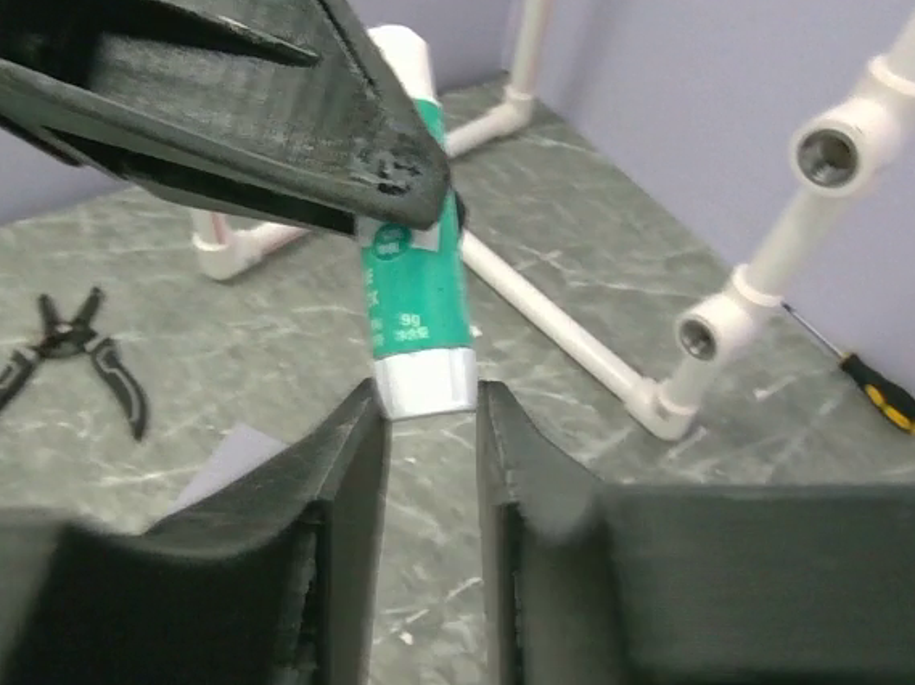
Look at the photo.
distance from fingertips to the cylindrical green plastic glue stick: 3.4 cm
